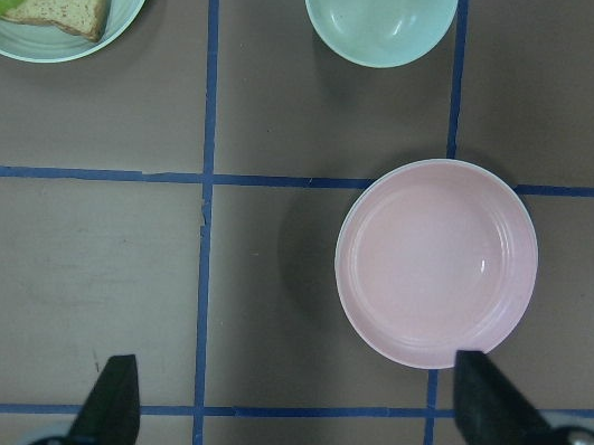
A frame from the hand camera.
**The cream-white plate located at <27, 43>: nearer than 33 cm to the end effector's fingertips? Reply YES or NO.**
NO.

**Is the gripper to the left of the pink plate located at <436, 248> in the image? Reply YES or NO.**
YES.

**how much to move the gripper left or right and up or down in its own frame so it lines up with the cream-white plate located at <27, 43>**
22.5 cm left, 14.6 cm up.

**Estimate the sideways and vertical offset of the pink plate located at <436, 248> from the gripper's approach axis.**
17.1 cm right, 5.4 cm down.

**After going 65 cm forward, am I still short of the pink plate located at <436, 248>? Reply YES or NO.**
NO.

